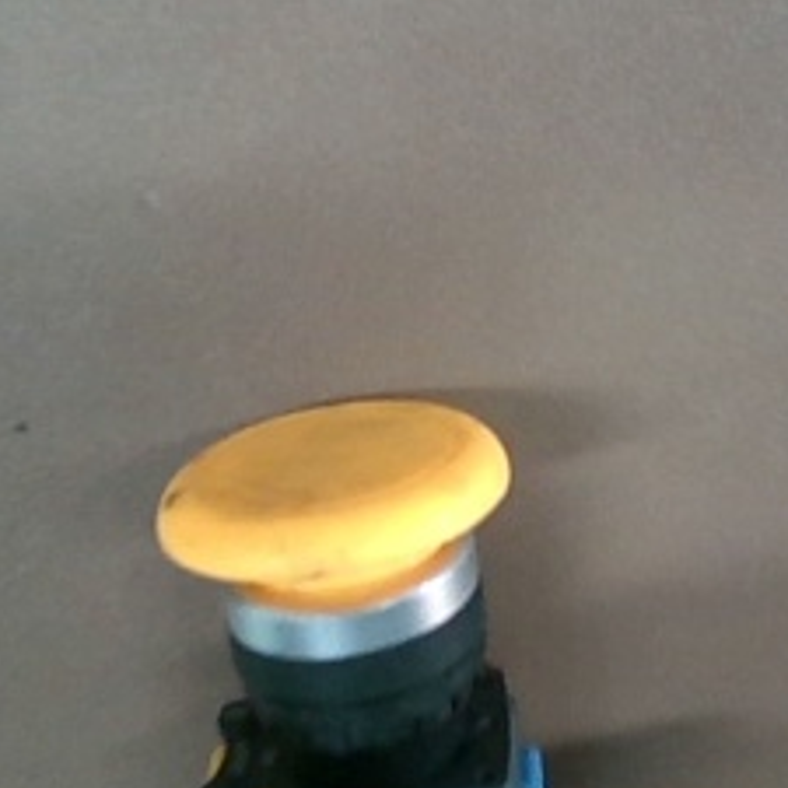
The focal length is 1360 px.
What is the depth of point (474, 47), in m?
0.158
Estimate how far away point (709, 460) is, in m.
0.173
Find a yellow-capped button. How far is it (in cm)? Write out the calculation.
Pixel: (330, 506)
Opposite edges: (163, 542), (510, 473)
Span in the image = √((510 − 163)² + (542 − 473)²) = 354 px
Real span ≈ 3.8 cm
Depth = focal length × real span / span in the image = 1360 × 3.8 / 354 = 14.6 cm
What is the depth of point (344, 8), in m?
0.156
